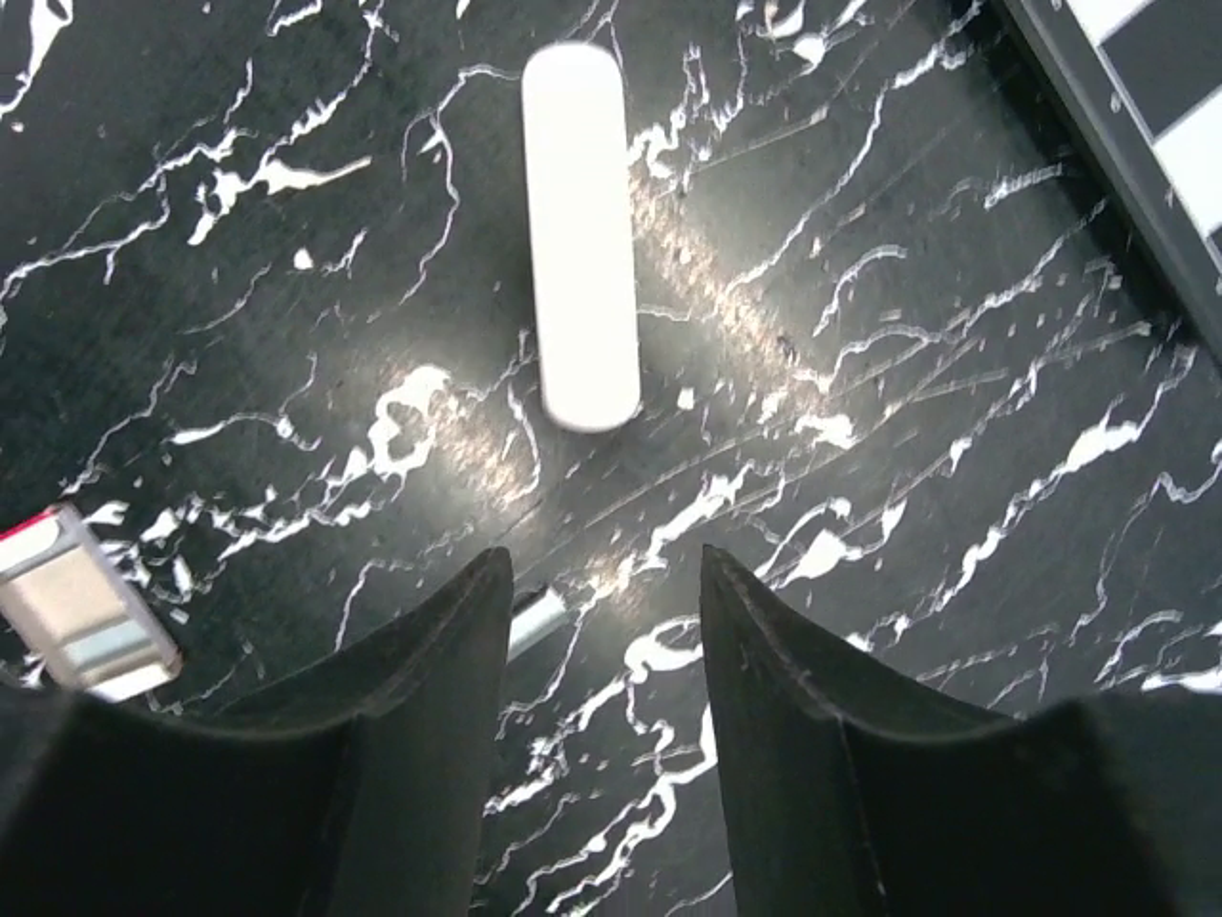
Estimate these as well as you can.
What's the overall length of the white rounded stick? (in centimetres)

Approximately 10.4 centimetres.

The white rounded stick width? (in centimetres)

Approximately 2.7 centimetres.

